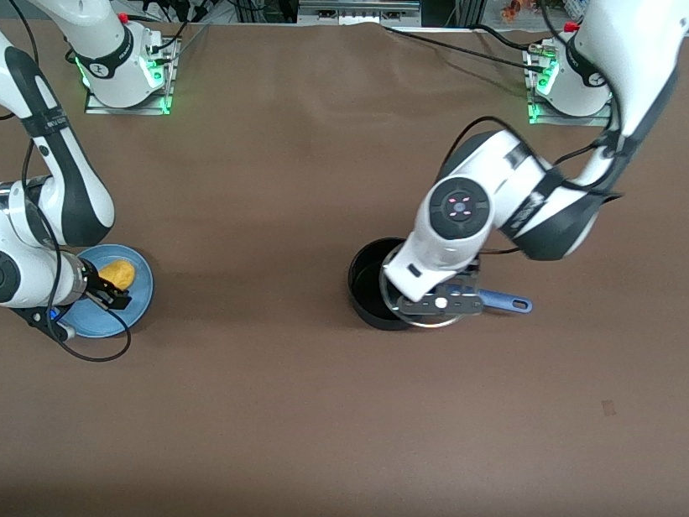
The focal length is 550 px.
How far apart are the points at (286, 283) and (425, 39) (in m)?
0.69
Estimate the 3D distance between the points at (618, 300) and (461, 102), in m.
0.56
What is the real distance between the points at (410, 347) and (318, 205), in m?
0.37
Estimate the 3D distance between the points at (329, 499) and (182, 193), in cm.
70.5
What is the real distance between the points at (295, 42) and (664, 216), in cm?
92.3
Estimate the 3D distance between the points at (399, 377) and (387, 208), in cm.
36.5
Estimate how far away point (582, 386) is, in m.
1.05
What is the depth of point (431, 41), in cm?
131.1
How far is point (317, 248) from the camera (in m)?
1.15
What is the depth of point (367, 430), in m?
1.03
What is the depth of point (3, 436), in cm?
102.4
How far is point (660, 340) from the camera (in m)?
1.09
